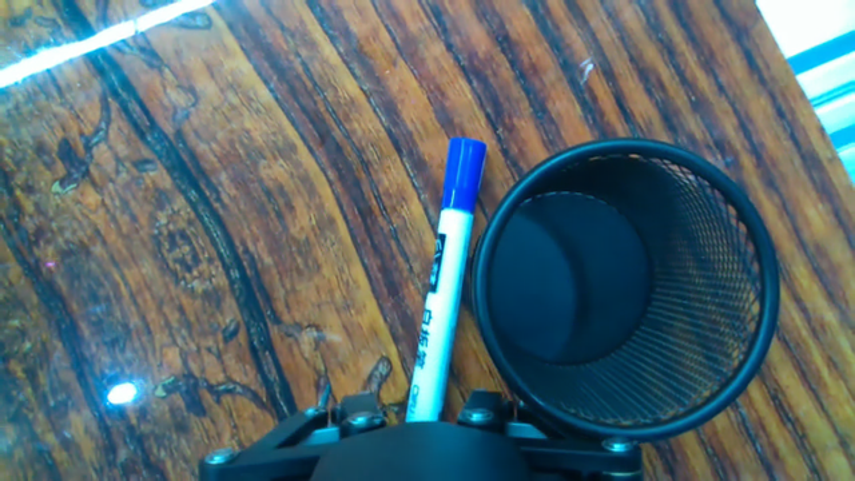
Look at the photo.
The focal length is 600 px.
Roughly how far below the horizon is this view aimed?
89°
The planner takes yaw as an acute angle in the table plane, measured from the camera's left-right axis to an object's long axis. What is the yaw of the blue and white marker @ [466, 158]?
81°
